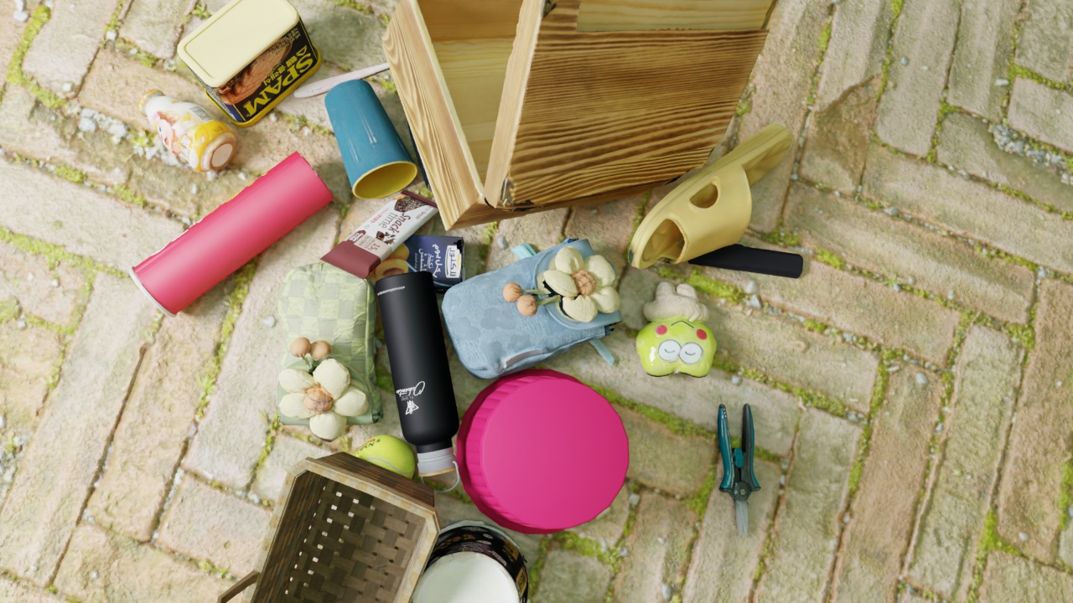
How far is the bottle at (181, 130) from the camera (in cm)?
87.8
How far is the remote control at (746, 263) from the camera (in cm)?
91.6
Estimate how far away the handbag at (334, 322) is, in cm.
80.9
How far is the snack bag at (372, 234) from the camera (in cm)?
85.1
